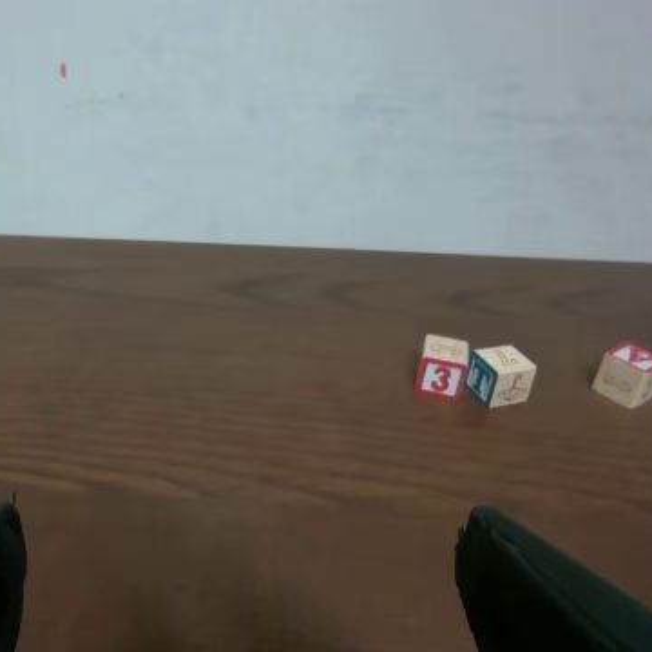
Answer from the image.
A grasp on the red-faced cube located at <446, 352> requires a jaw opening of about 3.1 centimeters.
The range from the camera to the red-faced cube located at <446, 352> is 39.8 centimeters.
